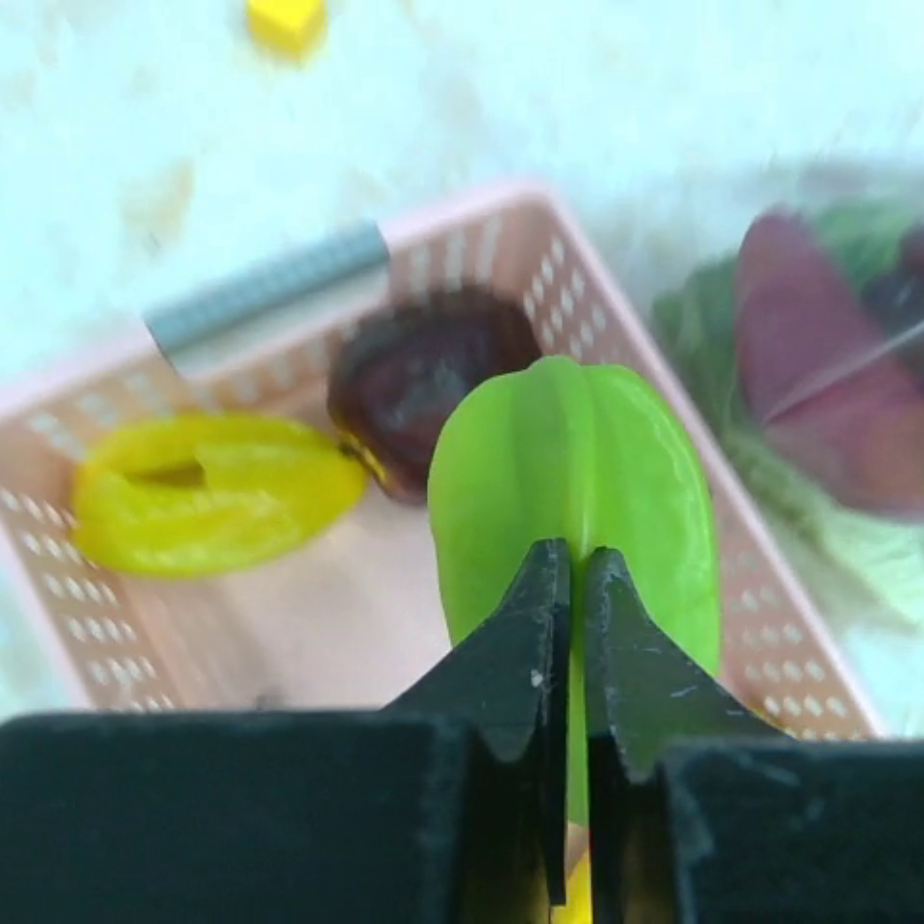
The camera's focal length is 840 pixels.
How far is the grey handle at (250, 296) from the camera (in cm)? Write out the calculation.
Actual span ≈ 7.9 cm
Edge pixels: (154, 341), (381, 237)
Apparent span = √((381 − 154)² + (341 − 237)²) = 250 px
Depth = focal length × actual span / apparent span = 840 × 7.9 / 250 = 26.5 cm
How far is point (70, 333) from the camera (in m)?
0.330
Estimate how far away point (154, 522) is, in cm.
27.3
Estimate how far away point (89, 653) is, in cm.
24.3
